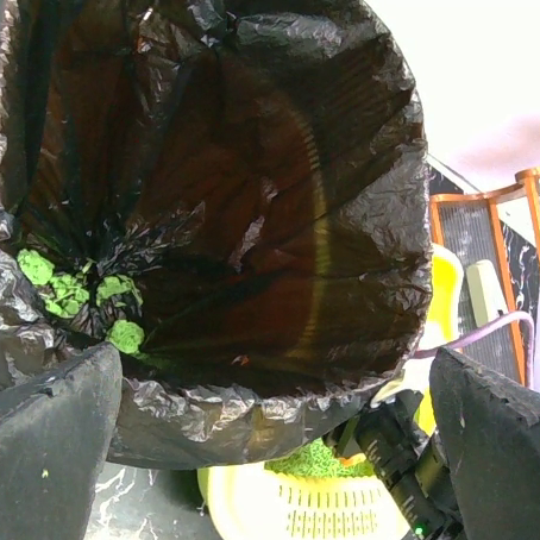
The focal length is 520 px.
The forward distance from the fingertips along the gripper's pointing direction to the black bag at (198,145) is 29.3 cm.
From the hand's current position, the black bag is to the left.
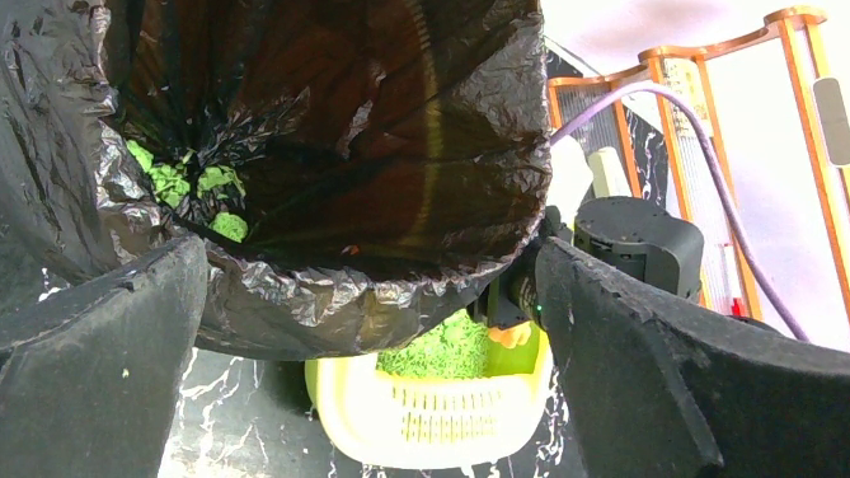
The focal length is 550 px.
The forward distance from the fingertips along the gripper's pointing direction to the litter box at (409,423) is 6.1 cm.
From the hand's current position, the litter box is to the right.
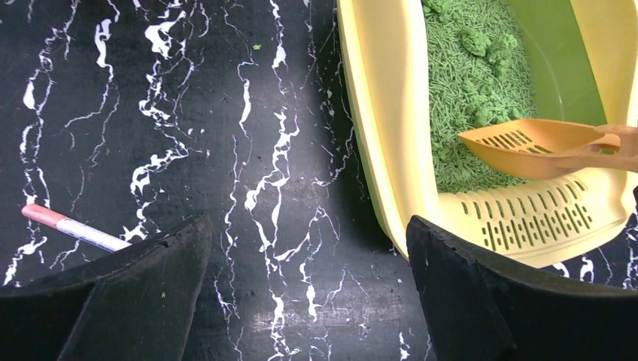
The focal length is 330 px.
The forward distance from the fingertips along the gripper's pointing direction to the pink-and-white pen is 7.7 cm.
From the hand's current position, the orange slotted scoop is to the right.
